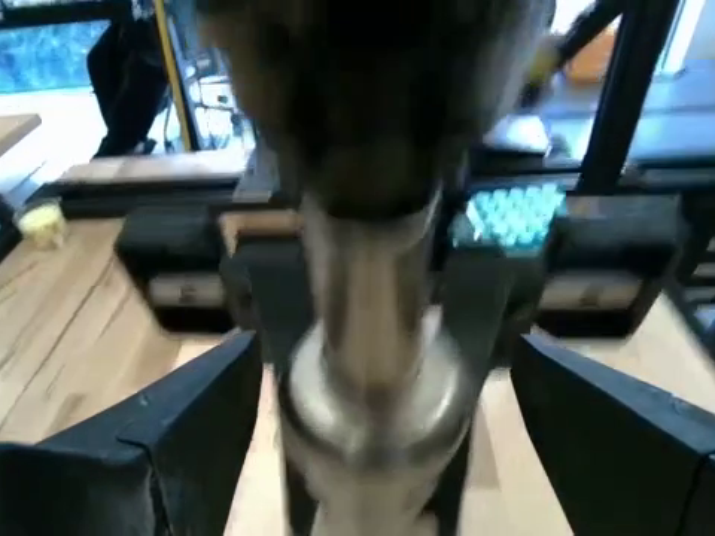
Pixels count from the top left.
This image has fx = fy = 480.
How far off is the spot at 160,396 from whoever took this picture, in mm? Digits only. 72
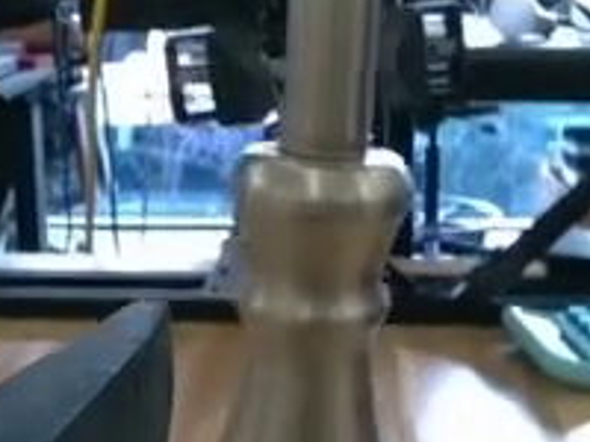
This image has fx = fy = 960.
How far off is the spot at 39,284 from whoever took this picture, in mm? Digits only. 864
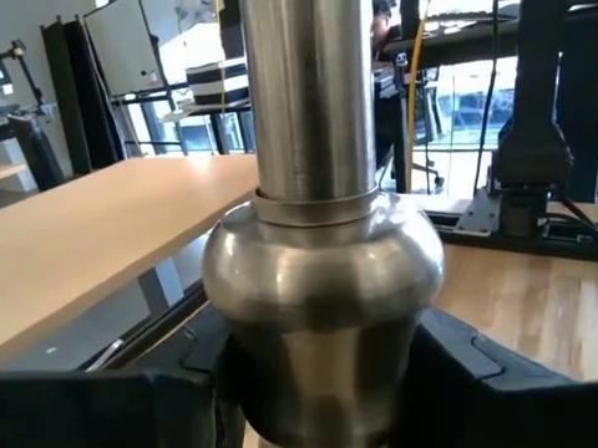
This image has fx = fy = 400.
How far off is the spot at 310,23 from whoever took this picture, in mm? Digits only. 59
